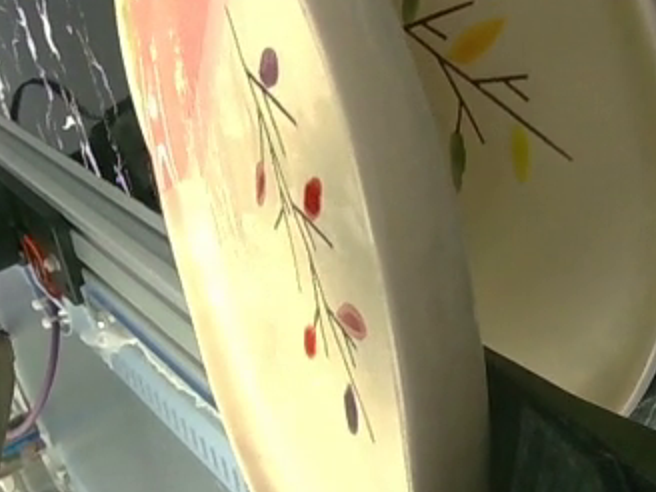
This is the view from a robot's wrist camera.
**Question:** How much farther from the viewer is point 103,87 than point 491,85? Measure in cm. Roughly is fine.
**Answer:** 19

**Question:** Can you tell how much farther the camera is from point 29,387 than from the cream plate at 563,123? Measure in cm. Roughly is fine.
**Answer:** 75

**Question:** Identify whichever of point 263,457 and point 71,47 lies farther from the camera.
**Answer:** point 71,47

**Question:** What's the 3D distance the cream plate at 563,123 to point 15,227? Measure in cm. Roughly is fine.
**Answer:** 47

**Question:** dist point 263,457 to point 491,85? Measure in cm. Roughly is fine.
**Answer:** 13

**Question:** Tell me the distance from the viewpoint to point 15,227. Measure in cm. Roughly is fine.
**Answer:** 55

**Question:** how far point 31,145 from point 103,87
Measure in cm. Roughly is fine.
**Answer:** 15

